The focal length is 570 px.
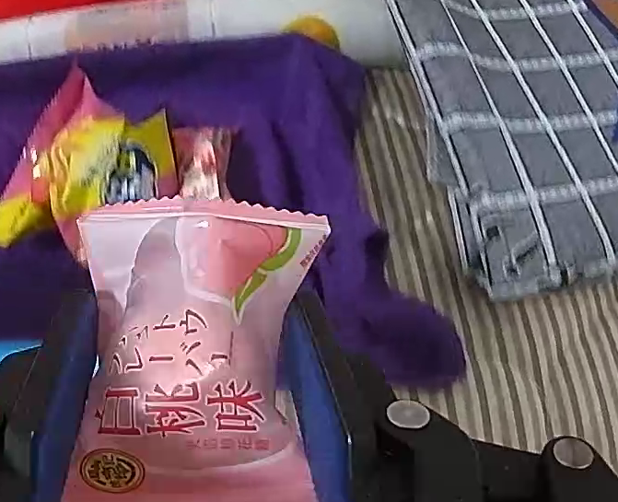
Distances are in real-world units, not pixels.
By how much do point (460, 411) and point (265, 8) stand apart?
25.9 centimetres

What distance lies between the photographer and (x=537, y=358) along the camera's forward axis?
10.17 inches

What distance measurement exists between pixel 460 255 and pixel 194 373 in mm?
207

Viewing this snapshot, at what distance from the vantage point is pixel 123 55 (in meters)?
0.327

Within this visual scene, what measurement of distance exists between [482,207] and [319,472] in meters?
0.192

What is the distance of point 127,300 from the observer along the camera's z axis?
0.106 m

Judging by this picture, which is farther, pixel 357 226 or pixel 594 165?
pixel 594 165

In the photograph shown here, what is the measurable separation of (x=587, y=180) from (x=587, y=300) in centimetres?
6.2

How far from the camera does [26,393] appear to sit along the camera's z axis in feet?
0.264

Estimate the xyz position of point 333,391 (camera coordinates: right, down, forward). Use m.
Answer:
(0.005, 0.023, 0.092)

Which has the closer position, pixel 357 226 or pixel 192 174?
pixel 357 226

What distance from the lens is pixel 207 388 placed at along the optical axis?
0.339ft

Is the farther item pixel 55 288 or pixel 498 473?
pixel 55 288

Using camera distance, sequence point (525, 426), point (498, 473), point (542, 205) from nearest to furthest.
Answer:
point (498, 473)
point (525, 426)
point (542, 205)

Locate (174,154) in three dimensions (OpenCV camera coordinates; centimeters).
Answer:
(-6.9, -5.0, 28.5)

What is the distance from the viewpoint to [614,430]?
0.774 feet

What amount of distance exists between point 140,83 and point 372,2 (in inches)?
6.30

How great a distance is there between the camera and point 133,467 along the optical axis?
0.100 m

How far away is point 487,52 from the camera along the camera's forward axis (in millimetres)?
304

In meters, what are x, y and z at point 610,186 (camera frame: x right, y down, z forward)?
(0.169, -0.028, 0.281)

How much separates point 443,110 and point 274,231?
184mm

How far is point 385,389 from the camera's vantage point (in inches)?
3.72

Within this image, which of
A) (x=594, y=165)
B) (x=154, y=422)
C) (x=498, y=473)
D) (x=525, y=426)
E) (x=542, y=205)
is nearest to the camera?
(x=498, y=473)
